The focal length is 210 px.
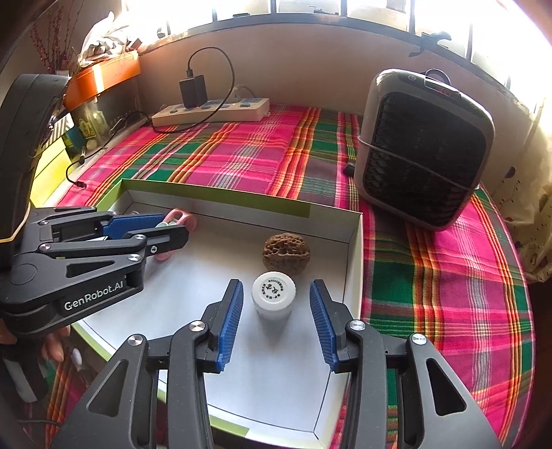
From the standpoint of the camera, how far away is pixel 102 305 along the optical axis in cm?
7.0

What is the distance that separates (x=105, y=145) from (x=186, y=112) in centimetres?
24.6

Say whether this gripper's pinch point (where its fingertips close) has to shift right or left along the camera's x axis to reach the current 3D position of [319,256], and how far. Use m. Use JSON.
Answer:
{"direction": "right", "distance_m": 0.033}

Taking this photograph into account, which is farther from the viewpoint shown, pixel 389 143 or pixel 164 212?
pixel 164 212

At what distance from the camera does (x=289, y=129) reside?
0.31 m

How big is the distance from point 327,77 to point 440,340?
0.45 meters

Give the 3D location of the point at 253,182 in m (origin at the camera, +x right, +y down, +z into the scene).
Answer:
(-0.023, -0.051, 0.219)

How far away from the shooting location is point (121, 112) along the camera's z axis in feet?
1.27

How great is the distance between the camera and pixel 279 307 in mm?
115

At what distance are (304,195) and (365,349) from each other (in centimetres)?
16.1

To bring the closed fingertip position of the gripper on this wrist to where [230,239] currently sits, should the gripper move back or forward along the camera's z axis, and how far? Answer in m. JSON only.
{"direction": "forward", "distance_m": 0.041}

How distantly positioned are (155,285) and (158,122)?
0.39 m

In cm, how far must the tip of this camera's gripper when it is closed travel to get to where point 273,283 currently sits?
0.7

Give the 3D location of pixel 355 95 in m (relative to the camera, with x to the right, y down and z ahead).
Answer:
(0.164, -0.278, 0.345)

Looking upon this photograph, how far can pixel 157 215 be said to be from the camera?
0.525 feet

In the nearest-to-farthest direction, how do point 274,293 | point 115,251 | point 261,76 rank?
point 115,251 < point 274,293 < point 261,76

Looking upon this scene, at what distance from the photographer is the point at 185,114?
346 millimetres

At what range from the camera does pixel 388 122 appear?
0.426 feet

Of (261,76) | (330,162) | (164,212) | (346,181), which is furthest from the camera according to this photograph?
(261,76)

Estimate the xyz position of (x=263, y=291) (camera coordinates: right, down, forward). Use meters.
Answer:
(-0.007, 0.035, 0.122)

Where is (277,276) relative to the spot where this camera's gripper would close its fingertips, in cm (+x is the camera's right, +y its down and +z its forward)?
(0.1, -0.9, -0.1)

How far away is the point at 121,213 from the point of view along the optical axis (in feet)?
0.63

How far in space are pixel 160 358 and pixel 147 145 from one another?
379 mm

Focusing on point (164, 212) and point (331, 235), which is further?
point (164, 212)

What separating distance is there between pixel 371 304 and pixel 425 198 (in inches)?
3.89

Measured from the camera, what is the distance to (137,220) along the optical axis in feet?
0.47

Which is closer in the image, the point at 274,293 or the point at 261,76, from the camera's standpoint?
the point at 274,293
